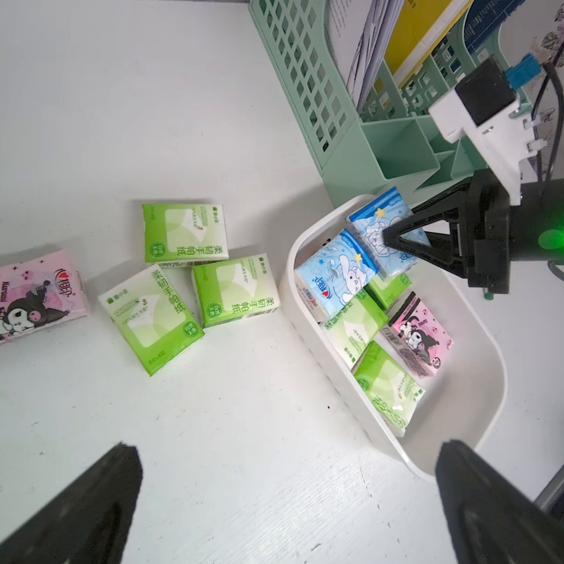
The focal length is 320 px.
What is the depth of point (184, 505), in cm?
25.7
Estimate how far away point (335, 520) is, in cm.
29.3
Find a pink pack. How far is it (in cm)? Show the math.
Pixel: (16, 298)
Opposite edges: (13, 264), (31, 332)
Apparent size = √((31 - 13)² + (332 - 264)²) = 70 px
Actual size ≈ 5.1 cm
Depth = focal length · actual size / apparent size = 320 · 5.1 / 70 = 23.3 cm
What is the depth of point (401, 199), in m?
0.32
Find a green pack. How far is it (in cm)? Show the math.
Pixel: (153, 320)
Opposite edges: (127, 280), (177, 354)
Apparent size = √((177 - 127)² + (354 - 280)²) = 89 px
Actual size ≈ 7.1 cm
Depth = focal length · actual size / apparent size = 320 · 7.1 / 89 = 25.5 cm
